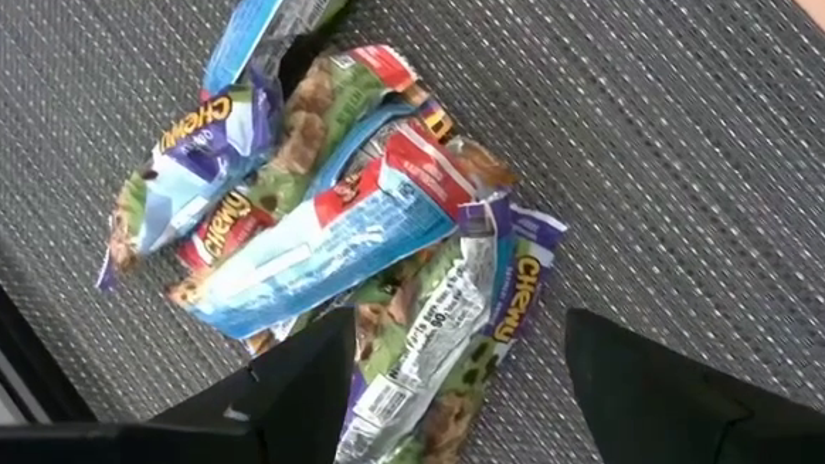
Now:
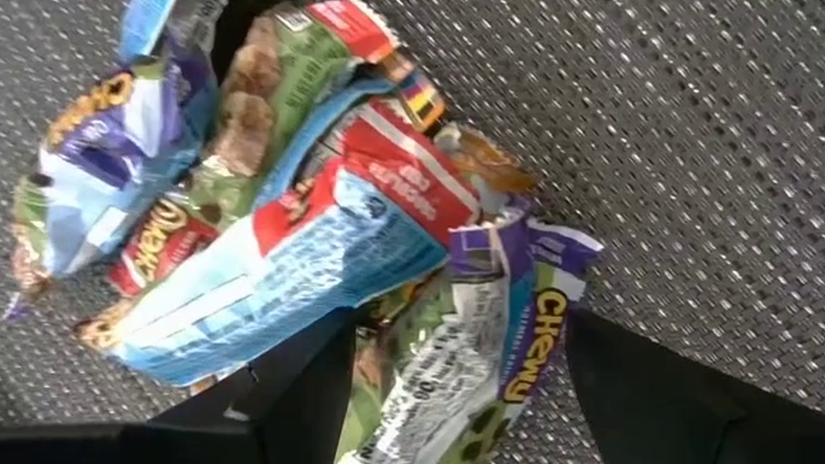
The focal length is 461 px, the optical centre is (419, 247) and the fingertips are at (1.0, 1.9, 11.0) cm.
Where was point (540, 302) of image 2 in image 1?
[520, 265]
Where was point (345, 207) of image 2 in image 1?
[385, 191]
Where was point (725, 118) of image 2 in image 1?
[651, 135]
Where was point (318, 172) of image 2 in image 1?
[359, 170]
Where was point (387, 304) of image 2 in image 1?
[407, 268]
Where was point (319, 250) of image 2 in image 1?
[366, 221]
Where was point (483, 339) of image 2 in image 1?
[480, 279]
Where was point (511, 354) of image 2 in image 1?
[498, 301]
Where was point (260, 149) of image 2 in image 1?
[313, 154]
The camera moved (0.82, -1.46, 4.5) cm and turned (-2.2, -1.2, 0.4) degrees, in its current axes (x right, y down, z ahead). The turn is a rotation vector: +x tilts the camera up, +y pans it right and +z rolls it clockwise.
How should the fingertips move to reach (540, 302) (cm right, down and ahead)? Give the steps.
Match in image 1: (520, 265)
Lens distortion: small
Without the rotation = (520, 265) rotated by (2.2, 1.2, -0.4) degrees = (530, 247)
Shift in y = 247 - 302 = -55 px
Pixels from centre = 247 - 247 = 0 px
Depth = (focal length · move down - pixels from centre · move ahead) / shift = (461 · (-1.46) - 0 · 4.5) / (-55) = (-673.06 - 0) / (-55) = -673.06 / (-55) = 12.2 cm
Right of the camera = (x - centre x) · depth / focal length = (540 - 419) · 12.2 / 461 = 3.2 cm
Down from the camera = (y - centre y) · depth / focal length = (302 - 247) · 12.2 / 461 = 1.5 cm
From the fingertips = (right, down, depth) - fingertips = (3.2, 1.5, 12.2) - (1.0, 1.9, 11.0) = (2.2, -0.4, 1.2) cm
Between the fingers? maybe
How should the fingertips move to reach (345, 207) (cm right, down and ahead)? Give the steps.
Match in image 1: (385, 191)
Lens distortion: small
Without the rotation = (385, 191) rotated by (2.2, 1.2, -0.4) degrees = (394, 173)
Shift in x = 394 - 345 = 49 px
Pixels from centre = 394 - 419 = -25 px
Depth = (focal length · move right - pixels from centre · move ahead) / shift = (461 · 0.82 - (-25) · 4.5) / 49 = (378.02 - (-112.5)) / 49 = 490.52 / 49 = 10.0 cm
Right of the camera = (x - centre x) · depth / focal length = (345 - 419) · 10.0 / 461 = -1.6 cm
Down from the camera = (y - centre y) · depth / focal length = (207 - 247) · 10.0 / 461 = -0.9 cm
From the fingertips = (right, down, depth) - fingertips = (-1.6, -0.9, 10.0) - (1.0, 1.9, 11.0) = (-2.6, -2.8, -1.0) cm
Between the fingers? no
